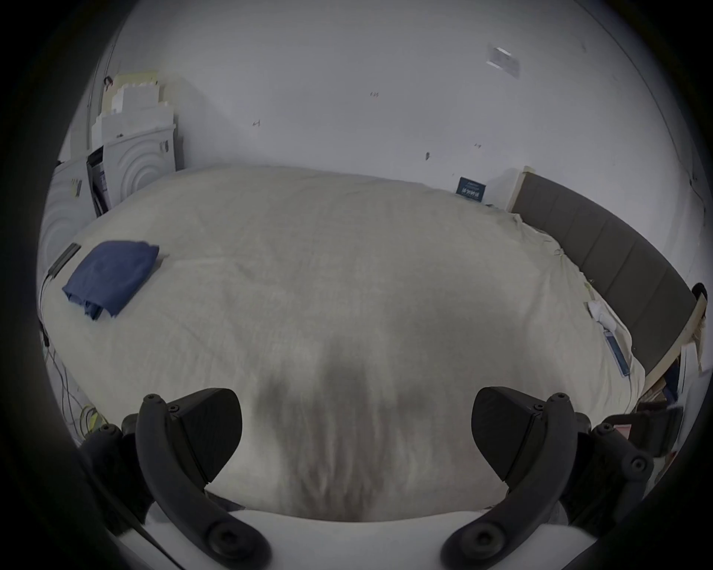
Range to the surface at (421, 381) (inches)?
7.9 in.
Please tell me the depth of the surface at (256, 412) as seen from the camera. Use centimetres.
14.9 cm.
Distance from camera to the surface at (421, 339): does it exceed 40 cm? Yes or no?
No.
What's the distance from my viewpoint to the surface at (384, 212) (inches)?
21.3 in.
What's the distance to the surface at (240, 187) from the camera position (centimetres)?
58.3 cm.
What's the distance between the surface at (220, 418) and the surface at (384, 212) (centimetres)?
55.8 cm.
